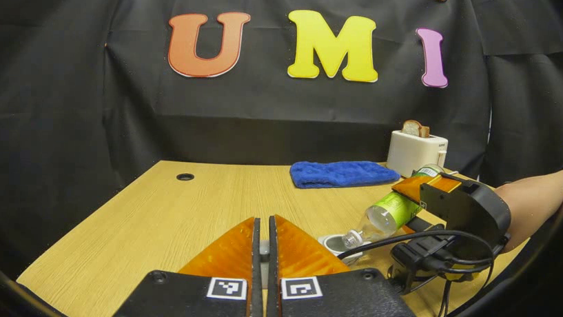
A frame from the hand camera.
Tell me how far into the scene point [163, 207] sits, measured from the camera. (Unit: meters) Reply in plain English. The camera sees point [163, 207] at a depth of 0.408 meters.
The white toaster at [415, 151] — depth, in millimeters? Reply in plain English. In camera coordinates, the white toaster at [415, 151] has a depth of 576 millimeters.
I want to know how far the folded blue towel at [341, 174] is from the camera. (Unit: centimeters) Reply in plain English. Looking through the camera, the folded blue towel at [341, 174] is about 61.8 centimeters away.
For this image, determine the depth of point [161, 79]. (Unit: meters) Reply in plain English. Relative to the camera, point [161, 79] sits at a depth of 0.622 meters.
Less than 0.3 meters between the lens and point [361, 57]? Nope.
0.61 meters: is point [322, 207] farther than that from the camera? Nope.
